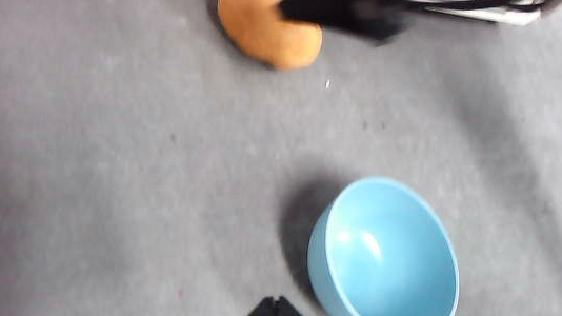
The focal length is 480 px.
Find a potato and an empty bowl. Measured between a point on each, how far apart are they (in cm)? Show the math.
Potato: pixel (266, 20), depth ≈ 37.1 cm
Empty bowl: pixel (387, 263), depth ≈ 38.4 cm
Gap across the image ≈ 21.3 cm
Depth gap = 38.4 − 37.1 = 1.3 cm
Straight-line distance = √(gap across the image² + depth gap²) = √(21.3² + 1.3²) = 21.3 cm
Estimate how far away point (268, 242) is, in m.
0.353
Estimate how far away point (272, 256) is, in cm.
35.1
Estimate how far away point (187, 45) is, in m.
0.378
